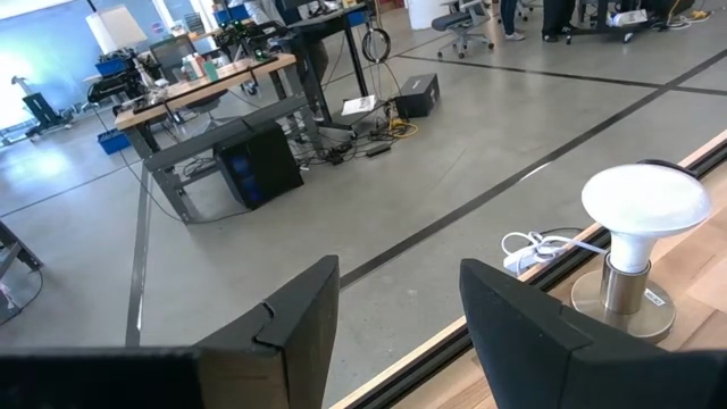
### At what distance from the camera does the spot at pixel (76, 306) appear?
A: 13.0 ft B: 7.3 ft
B

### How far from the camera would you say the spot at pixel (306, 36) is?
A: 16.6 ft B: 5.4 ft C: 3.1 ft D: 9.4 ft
D

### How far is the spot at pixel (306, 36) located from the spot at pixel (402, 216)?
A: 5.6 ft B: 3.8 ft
A

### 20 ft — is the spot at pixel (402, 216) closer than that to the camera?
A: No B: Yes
B

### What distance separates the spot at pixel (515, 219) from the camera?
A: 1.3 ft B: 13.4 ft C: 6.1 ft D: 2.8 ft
C

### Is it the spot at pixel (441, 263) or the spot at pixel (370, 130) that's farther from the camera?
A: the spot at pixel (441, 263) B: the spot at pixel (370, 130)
B

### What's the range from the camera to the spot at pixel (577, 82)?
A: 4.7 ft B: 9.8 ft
B

